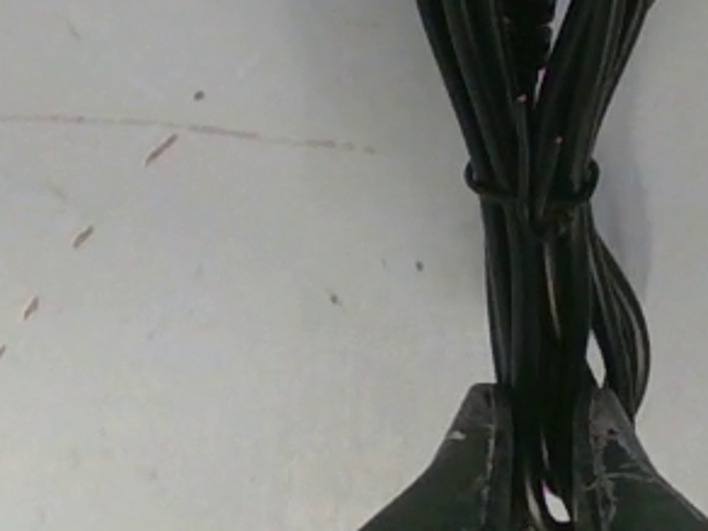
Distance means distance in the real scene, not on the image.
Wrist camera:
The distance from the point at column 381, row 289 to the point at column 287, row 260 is 16 mm.
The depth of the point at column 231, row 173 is 165 mm.
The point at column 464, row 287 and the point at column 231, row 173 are 41 mm apart.
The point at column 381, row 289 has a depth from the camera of 172 mm.
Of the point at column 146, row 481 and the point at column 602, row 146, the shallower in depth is the point at column 602, row 146.
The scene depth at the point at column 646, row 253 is 167 mm.
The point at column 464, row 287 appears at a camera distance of 171 mm.
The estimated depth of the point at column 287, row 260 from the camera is 171 mm.
